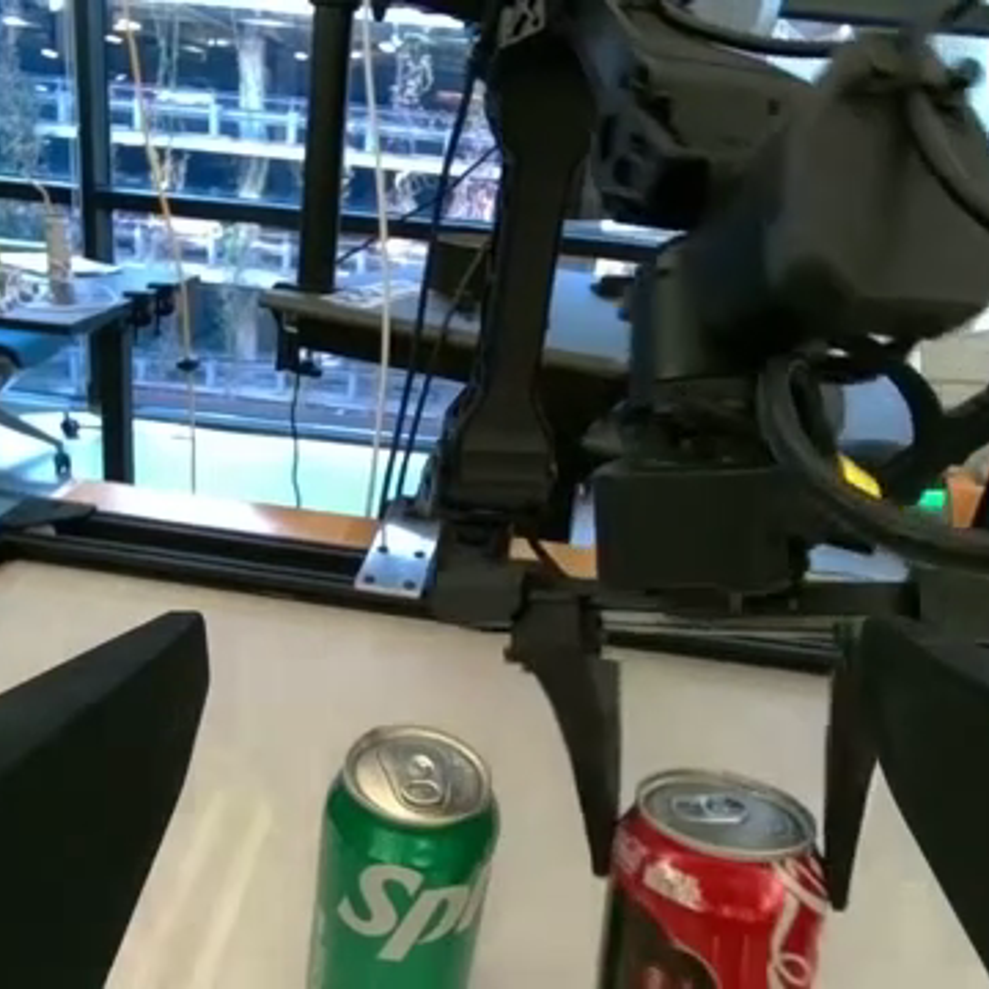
* **depth to the green can located at 410,814:** 300 mm
* **depth to the red can located at 718,910:** 257 mm
* **lateral correction for the red can located at 718,910:** 75 mm to the right
* **the green can located at 410,814 horizontal side vs hand:** Left
